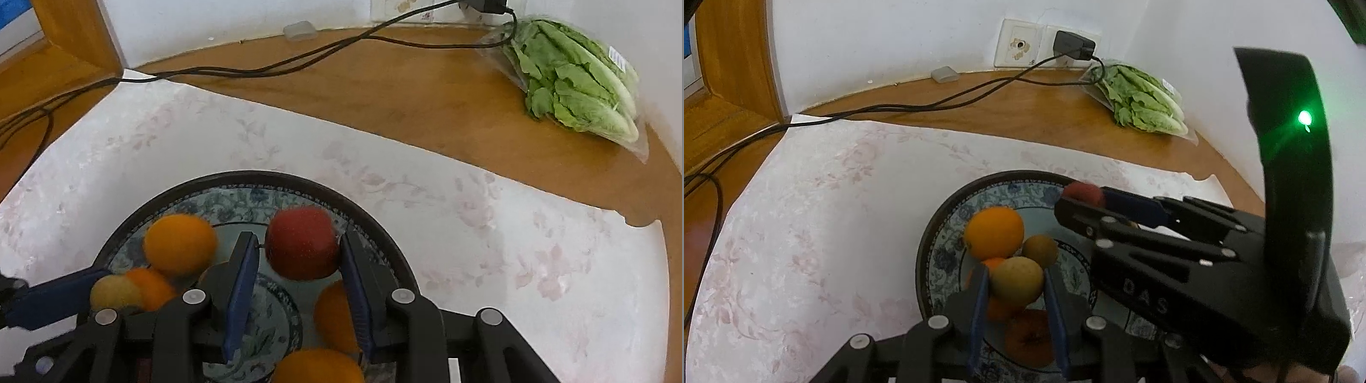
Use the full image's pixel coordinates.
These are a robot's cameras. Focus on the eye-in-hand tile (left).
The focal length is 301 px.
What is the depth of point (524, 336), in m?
0.107
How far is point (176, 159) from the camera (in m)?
0.215
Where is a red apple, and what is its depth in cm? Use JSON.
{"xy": [303, 243], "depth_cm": 10.9}
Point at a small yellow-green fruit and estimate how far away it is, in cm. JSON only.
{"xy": [115, 293], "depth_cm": 9.6}
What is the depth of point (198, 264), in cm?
13.3
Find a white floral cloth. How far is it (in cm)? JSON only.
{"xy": [519, 250], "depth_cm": 14.2}
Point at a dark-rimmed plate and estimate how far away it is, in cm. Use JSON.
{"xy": [252, 177], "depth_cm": 17.3}
